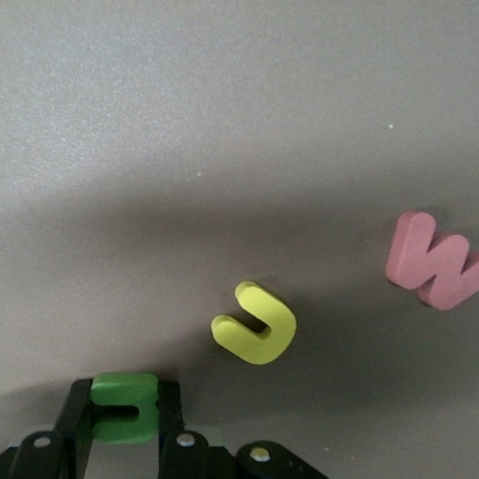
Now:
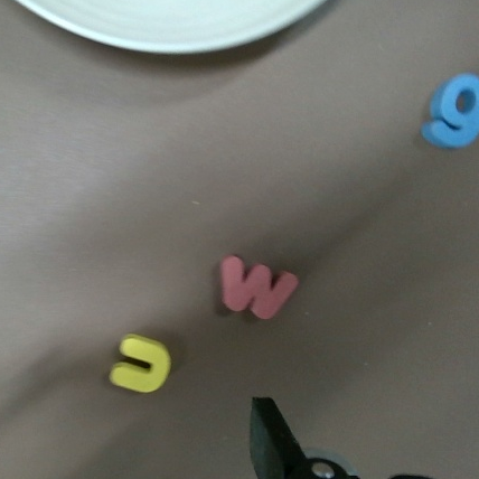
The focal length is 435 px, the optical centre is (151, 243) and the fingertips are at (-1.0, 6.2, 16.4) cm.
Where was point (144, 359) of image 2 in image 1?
[261, 319]
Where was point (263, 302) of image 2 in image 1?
[445, 287]
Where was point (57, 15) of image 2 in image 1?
out of view
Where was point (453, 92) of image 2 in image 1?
out of view
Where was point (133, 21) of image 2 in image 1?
out of view
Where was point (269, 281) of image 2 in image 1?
[462, 260]
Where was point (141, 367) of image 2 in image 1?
[251, 329]
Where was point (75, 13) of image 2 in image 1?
out of view
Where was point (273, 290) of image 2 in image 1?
[464, 274]
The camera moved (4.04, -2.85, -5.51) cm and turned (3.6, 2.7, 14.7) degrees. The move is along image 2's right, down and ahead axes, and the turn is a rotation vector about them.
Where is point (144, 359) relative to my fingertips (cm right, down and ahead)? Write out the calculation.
Same point in image 1: (261, 319)
Lens distortion: small
With the camera's turn undone = (261, 319) rotated by (-3.6, -2.7, -14.7) degrees = (260, 318)
Disparity in x = 260 - 144 = 116 px
Pixels from centre = 260 - 151 = 109 px
Depth = (focal length * move right - pixels from centre * move ahead) / disparity = (435 * 4.04 - 109 * (-5.51)) / 116 = (1757.4 - (-600.59)) / 116 = 2357.99 / 116 = 20.3 cm
Right of the camera = (x - centre x) * depth / focal length = (144 - 151) * 20.3 / 435 = -0.3 cm
Down from the camera = (y - centre y) * depth / focal length = (359 - 243) * 20.3 / 435 = 5.4 cm
From the fingertips = (right, down, depth) - fingertips = (-0.3, 5.4, 20.3) - (-1.0, 6.2, 16.4) = (0.7, -0.8, 3.9) cm
Would closing now pinch that exact spot? no
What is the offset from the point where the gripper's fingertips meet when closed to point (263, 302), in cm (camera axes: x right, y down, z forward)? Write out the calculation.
Same point in image 1: (445, 287)
Lens distortion: small
With the camera's turn undone = (445, 287) rotated by (-3.6, -2.7, -14.7) degrees = (422, 241)
Disparity in x = 422 - 263 = 159 px
Pixels from centre = 422 - 151 = 271 px
Depth = (focal length * move right - pixels from centre * move ahead) / disparity = (435 * 4.04 - 271 * (-5.51)) / 159 = (1757.4 - (-1493.21)) / 159 = 3250.61 / 159 = 20.4 cm
Right of the camera = (x - centre x) * depth / focal length = (263 - 151) * 20.4 / 435 = 5.3 cm
Down from the camera = (y - centre y) * depth / focal length = (302 - 243) * 20.4 / 435 = 2.8 cm
From the fingertips = (right, down, depth) - fingertips = (5.3, 2.8, 20.4) - (-1.0, 6.2, 16.4) = (6.3, -3.4, 4.0) cm
Would closing now pinch that exact spot? no
